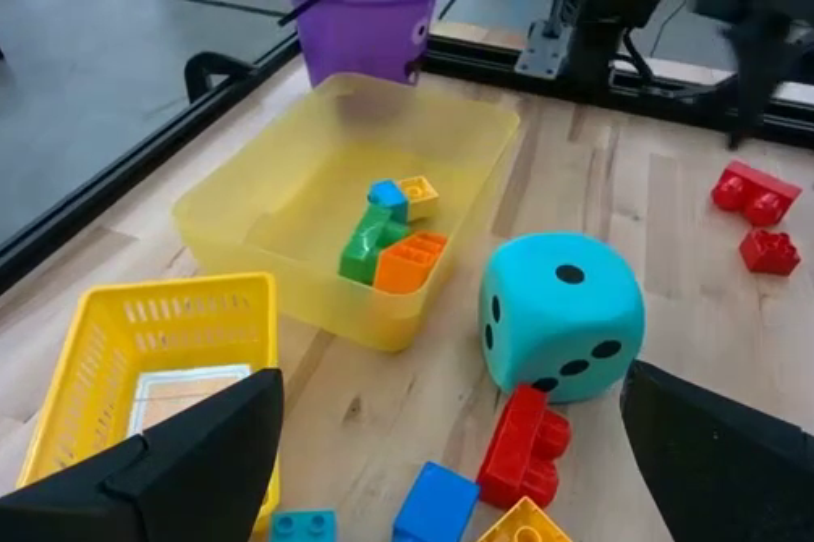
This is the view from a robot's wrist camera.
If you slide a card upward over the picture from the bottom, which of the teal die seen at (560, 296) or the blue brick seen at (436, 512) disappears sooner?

the blue brick

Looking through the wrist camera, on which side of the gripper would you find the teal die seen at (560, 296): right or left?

right

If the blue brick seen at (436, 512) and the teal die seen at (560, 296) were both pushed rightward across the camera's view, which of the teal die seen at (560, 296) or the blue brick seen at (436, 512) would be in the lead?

the teal die

